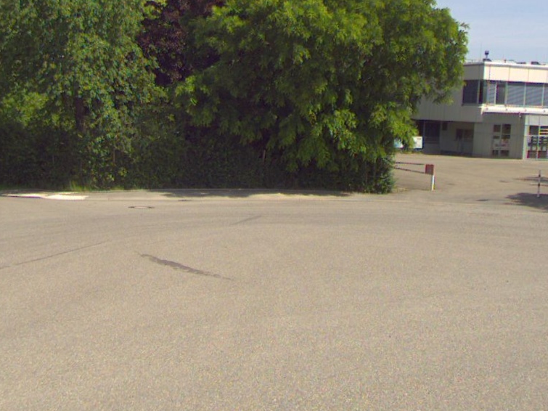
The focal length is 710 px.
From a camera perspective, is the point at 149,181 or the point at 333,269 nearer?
the point at 333,269

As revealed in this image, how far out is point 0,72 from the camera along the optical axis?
86.4 ft

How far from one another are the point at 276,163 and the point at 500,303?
21.3 meters

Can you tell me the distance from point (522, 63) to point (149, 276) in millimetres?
66113

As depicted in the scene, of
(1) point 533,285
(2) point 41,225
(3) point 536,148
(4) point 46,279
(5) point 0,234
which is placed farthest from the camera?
(3) point 536,148

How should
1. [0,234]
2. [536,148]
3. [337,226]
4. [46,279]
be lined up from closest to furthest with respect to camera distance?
[46,279]
[0,234]
[337,226]
[536,148]

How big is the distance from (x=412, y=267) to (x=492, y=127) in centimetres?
5858

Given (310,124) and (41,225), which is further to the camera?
(310,124)

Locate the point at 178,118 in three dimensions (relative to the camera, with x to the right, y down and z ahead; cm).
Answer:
(-368, -320, 2730)

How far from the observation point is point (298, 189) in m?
27.3

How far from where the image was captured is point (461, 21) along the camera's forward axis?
29.2 meters

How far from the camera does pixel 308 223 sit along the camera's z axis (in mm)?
16270

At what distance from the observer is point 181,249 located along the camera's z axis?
10.8m

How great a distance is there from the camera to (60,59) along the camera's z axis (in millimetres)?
25319

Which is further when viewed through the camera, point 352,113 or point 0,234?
point 352,113

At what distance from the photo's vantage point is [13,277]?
7.90 meters

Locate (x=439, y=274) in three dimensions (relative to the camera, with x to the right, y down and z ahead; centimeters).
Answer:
(209, 84, 998)

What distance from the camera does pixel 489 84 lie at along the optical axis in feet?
223

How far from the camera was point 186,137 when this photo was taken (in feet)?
91.0

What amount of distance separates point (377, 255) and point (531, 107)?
6316cm

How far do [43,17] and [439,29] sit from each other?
601 inches

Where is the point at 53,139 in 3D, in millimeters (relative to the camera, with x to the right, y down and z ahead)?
(-8995, -2538, 28124)

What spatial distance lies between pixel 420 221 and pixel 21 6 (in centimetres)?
1647
